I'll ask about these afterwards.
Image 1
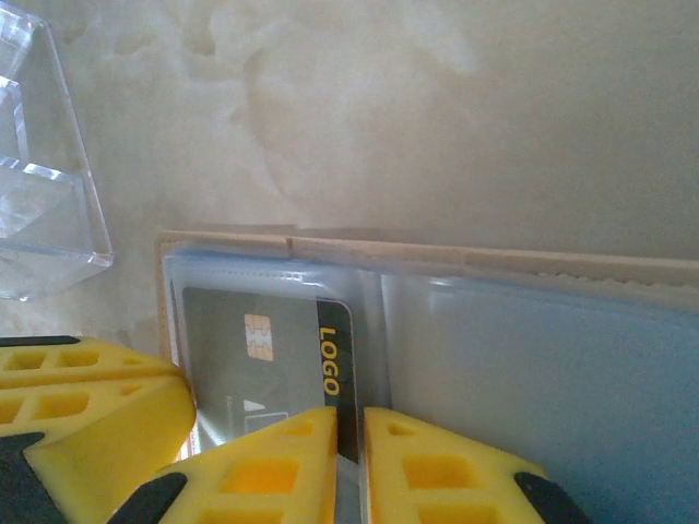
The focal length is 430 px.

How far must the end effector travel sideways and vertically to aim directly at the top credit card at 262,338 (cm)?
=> 2.2 cm to the left; 0.9 cm up
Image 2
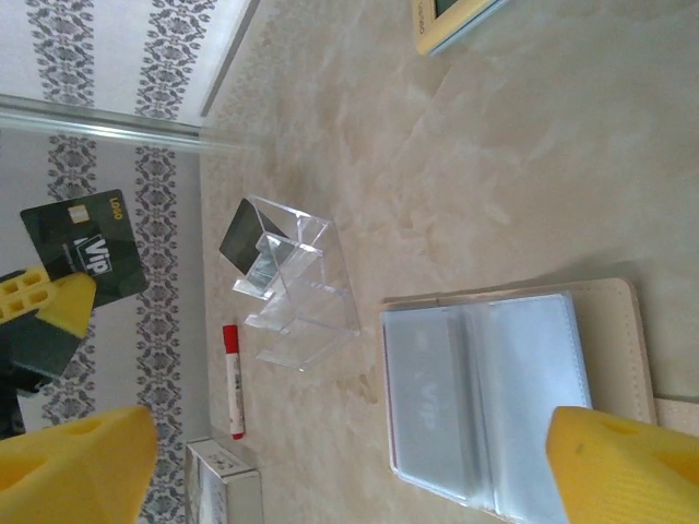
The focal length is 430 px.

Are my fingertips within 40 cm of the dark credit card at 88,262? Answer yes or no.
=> yes
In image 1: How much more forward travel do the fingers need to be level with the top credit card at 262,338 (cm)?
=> about 2.0 cm
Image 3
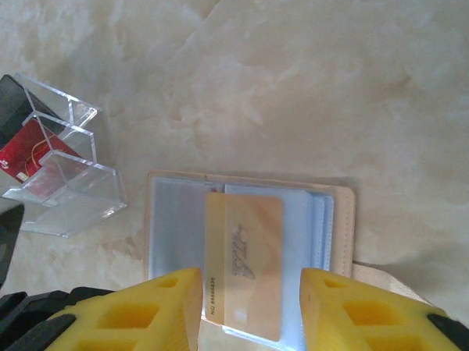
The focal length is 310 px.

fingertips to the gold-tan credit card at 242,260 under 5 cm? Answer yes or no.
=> no
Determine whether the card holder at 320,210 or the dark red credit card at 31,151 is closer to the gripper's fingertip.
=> the card holder
